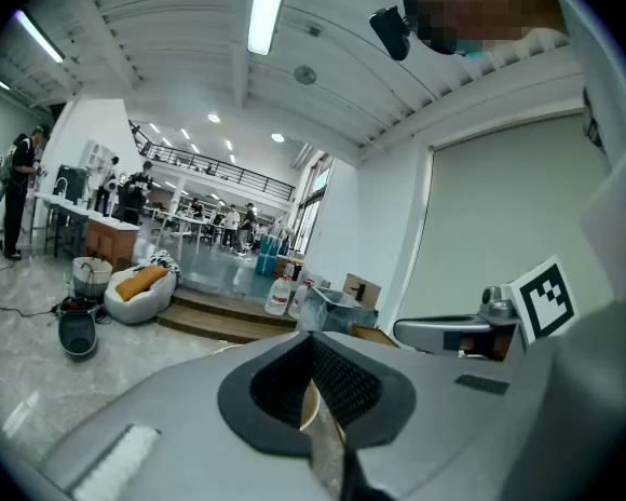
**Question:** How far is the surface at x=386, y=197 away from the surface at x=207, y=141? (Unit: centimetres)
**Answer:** 753cm

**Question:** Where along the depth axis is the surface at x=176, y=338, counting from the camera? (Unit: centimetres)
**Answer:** 111cm

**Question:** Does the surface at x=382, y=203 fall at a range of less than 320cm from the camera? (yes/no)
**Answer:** yes

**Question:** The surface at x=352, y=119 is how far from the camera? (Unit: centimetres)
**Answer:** 174cm

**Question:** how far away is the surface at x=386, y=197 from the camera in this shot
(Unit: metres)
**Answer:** 1.69m

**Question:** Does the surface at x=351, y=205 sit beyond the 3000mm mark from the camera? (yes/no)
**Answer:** no

